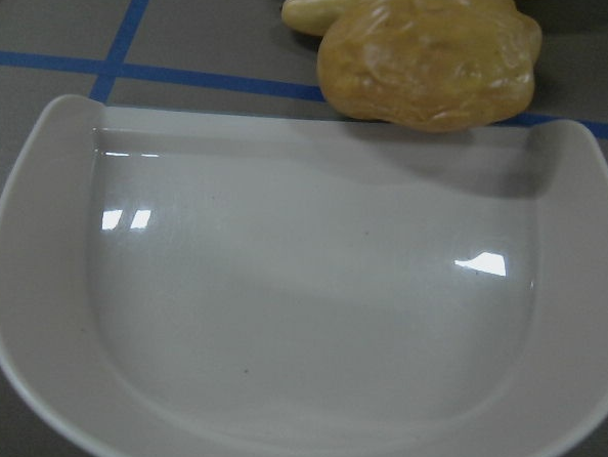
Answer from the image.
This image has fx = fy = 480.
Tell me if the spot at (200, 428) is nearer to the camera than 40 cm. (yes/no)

Yes

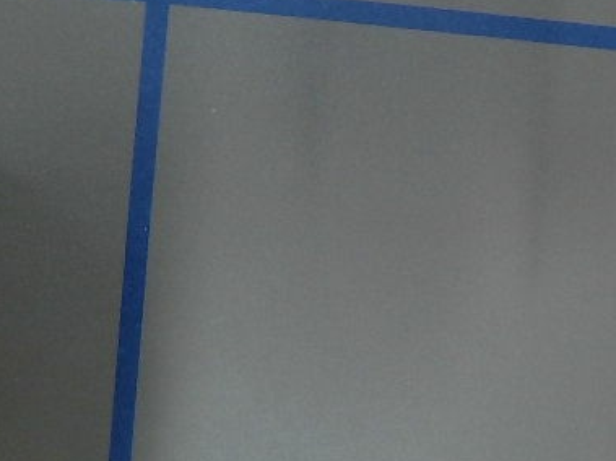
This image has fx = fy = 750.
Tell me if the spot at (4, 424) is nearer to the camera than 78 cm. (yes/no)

Yes

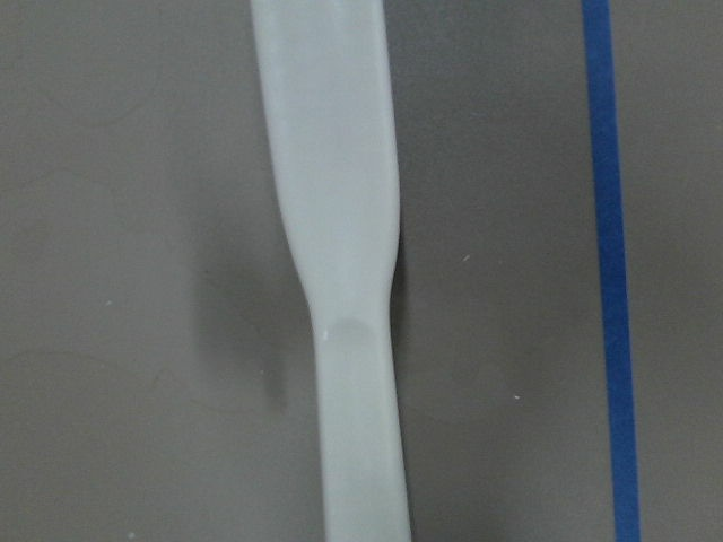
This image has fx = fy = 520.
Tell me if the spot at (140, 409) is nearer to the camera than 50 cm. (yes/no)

Yes

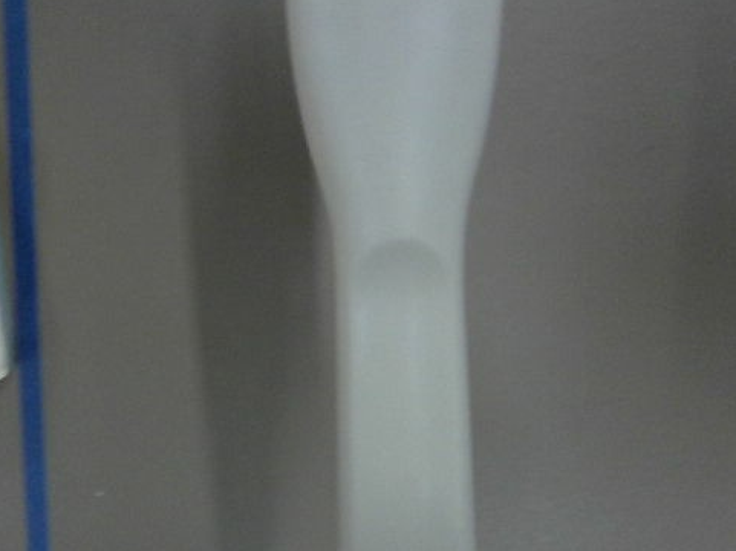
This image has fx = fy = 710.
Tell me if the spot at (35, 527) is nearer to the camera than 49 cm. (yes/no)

Yes

